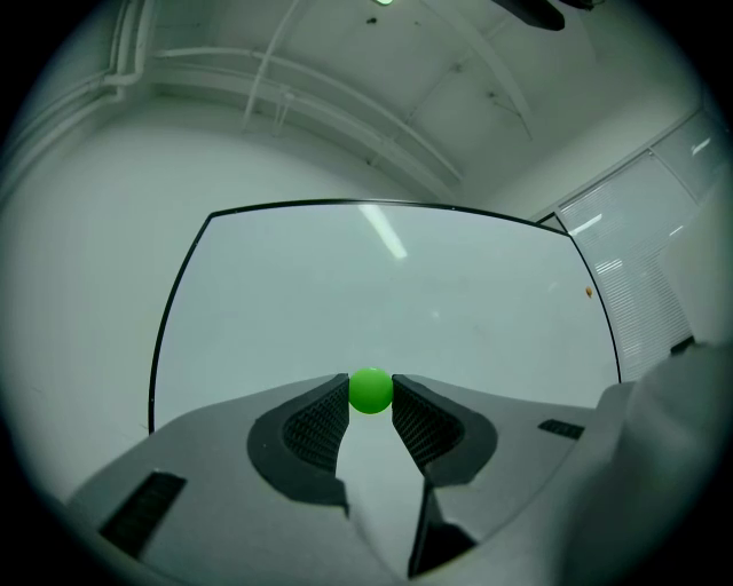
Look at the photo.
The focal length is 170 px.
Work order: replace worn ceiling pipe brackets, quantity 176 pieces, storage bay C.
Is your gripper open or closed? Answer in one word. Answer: Closed
How far is the whiteboard at (x=344, y=299) away from the spot at (x=277, y=223)? Answer: roughly 24.1 cm
Identify the one closer to the camera: the spot at (x=225, y=227) or the spot at (x=333, y=285). Answer: the spot at (x=333, y=285)
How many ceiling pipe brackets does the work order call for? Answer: The work order calls for 176 pieces.
Estimate the camera's range to the spot at (x=491, y=260). Answer: roughly 32.2 cm
Is the whiteboard at (x=344, y=299) out past 17 cm from the camera? Reply YES or NO. Answer: YES
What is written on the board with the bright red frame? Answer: The board's frame is black, and nothing is written on it.
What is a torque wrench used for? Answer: A torque wrench is used to tighten a bolt or nut to a specific torque.
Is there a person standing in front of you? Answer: No, there is no person in view.
